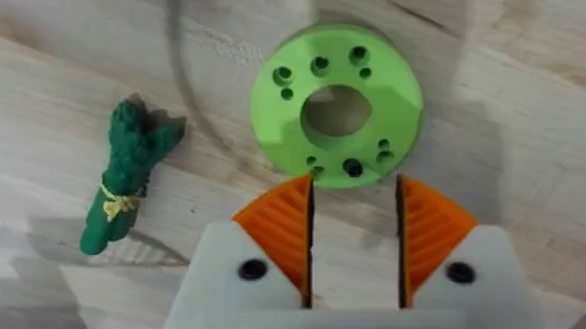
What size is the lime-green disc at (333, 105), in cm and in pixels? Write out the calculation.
Real size ≈ 8.6 cm
Edges: (277, 49), (395, 167)
Apparent size = √((395 − 277)² + (167 − 49)²) = 167 px
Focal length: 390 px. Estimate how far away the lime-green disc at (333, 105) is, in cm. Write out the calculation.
Distance = focal length × real size ÷ apparent size = 390 × 8.6 ÷ 167 = 20.1 cm
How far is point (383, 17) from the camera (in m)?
0.19
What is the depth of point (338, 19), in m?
0.20
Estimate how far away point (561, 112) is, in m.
0.22
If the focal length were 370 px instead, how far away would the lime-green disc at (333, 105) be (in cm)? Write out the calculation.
Distance = focal length × real size ÷ apparent size = 370 × 8.6 ÷ 167 = 19.1 cm
